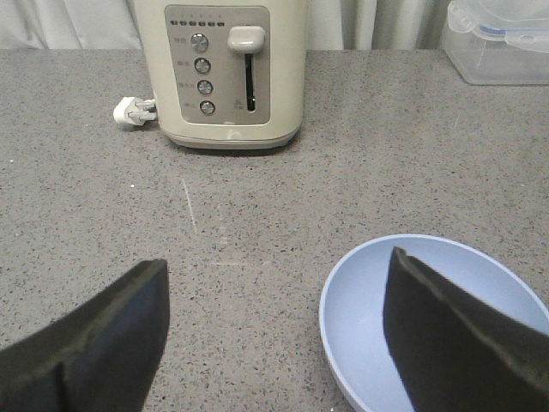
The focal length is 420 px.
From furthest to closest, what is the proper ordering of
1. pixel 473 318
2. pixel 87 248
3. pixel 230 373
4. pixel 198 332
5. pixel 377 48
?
pixel 377 48
pixel 87 248
pixel 198 332
pixel 230 373
pixel 473 318

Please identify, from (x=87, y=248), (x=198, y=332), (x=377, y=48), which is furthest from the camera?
(x=377, y=48)

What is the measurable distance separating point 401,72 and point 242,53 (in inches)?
11.65

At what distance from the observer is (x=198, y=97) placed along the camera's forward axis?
38.2 cm

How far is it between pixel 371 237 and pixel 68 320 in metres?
0.30

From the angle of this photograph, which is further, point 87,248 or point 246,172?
point 246,172

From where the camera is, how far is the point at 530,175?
416mm

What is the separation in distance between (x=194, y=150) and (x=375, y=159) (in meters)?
0.19

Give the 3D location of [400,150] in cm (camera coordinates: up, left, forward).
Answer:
(3.8, -13.2, 44.5)

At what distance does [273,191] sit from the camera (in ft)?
1.30

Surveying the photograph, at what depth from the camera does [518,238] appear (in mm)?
358

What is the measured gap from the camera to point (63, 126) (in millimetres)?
474

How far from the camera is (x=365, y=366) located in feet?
0.88

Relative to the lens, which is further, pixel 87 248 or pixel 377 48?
pixel 377 48

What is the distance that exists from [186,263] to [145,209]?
7.6cm

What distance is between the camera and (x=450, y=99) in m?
0.52

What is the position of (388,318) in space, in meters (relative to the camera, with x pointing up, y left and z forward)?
(-0.035, -0.030, 0.112)

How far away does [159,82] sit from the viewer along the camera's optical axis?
38.1 cm

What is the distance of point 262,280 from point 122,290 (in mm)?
242

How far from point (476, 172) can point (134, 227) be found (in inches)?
13.00

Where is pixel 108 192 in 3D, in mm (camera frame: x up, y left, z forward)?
(-5, 156, 397)

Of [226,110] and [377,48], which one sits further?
[377,48]

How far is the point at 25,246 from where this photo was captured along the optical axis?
349mm
